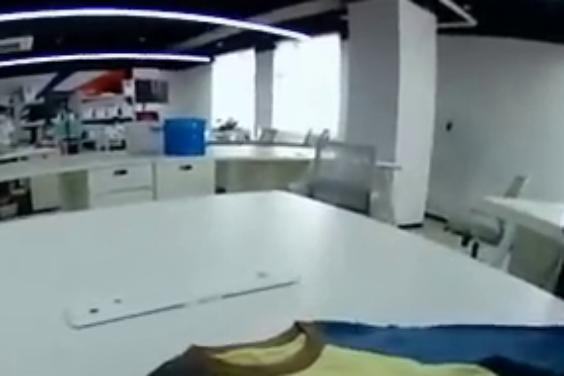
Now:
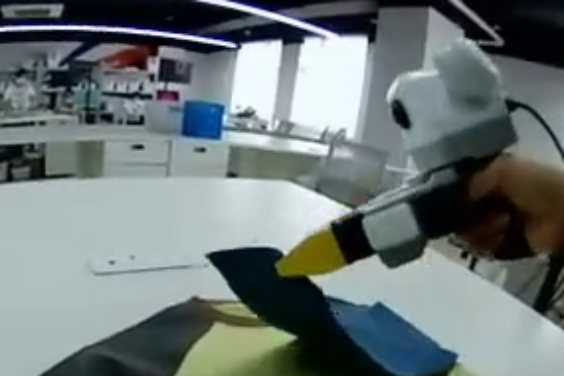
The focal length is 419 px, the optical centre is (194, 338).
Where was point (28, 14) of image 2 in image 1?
out of view
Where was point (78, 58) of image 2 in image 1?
[53, 89]
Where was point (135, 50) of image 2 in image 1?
[109, 75]
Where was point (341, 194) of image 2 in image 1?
[335, 197]
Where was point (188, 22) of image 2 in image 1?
[160, 41]
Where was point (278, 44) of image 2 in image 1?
[251, 53]
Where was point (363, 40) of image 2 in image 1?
[335, 38]
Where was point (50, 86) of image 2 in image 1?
[29, 120]
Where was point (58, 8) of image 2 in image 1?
[28, 41]
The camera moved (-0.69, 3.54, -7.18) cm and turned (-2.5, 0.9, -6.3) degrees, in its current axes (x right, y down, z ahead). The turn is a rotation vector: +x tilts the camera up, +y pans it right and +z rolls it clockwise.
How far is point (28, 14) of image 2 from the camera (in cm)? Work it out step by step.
Same point in image 1: out of view, so can't triangulate
Estimated depth ≈ 423.1 cm
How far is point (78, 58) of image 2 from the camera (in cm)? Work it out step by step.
Same point in image 1: (53, 89)
Lens distortion: too large to triangulate
Estimated depth ≈ 518.3 cm
